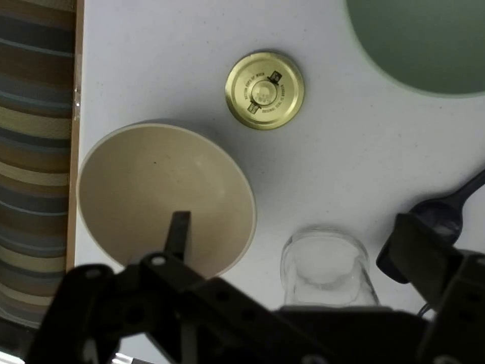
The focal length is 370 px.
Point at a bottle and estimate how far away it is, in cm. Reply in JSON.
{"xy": [325, 268], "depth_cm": 36.2}
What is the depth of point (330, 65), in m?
0.302
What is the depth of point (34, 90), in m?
0.415
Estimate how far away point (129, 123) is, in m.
0.353
